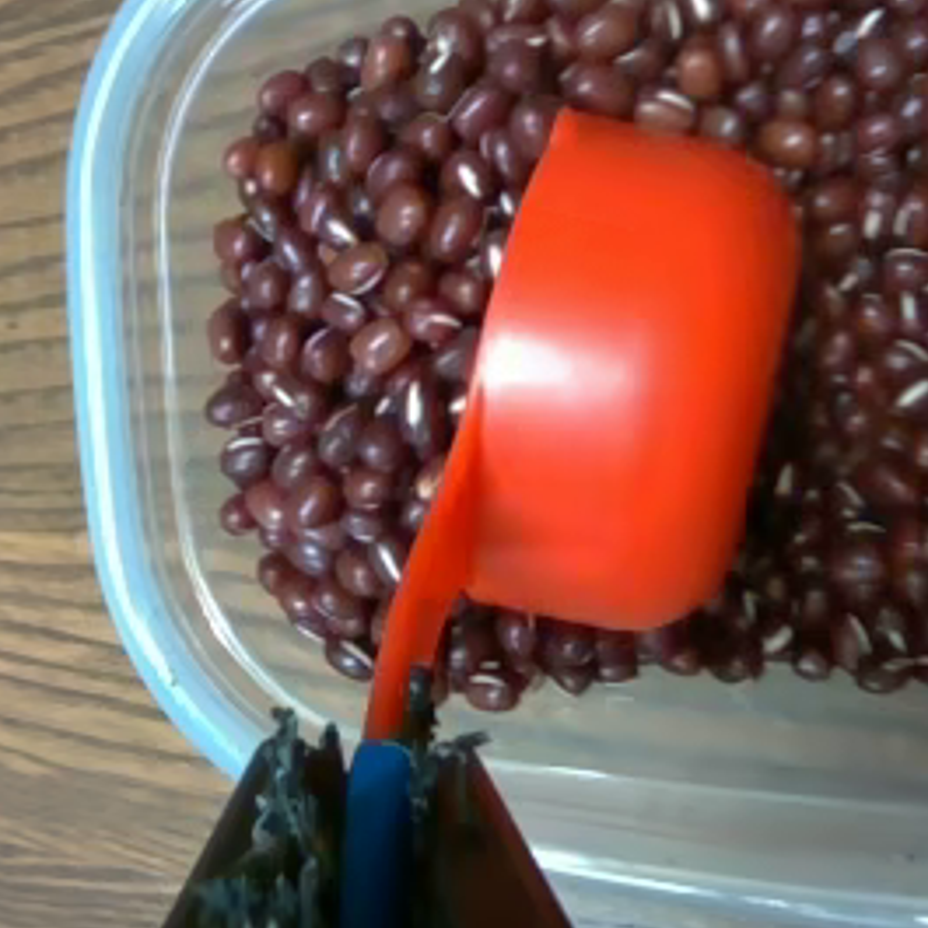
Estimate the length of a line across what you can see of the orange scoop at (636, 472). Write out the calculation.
True size ≈ 3.2 cm
Opposite edges: (464, 416), (740, 506)
Size in the image = √((740 - 464)² + (506 - 416)²) = 290 px
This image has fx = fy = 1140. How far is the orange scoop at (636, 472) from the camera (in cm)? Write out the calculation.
Depth = focal length · true size / size in the image = 1140 · 3.2 / 290 = 12.6 cm
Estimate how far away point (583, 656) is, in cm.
14.3
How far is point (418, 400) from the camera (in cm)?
14.3
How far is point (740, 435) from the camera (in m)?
0.120
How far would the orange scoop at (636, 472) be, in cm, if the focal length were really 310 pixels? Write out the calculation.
Depth = focal length · true size / size in the image = 310 · 3.2 / 290 = 3.4 cm
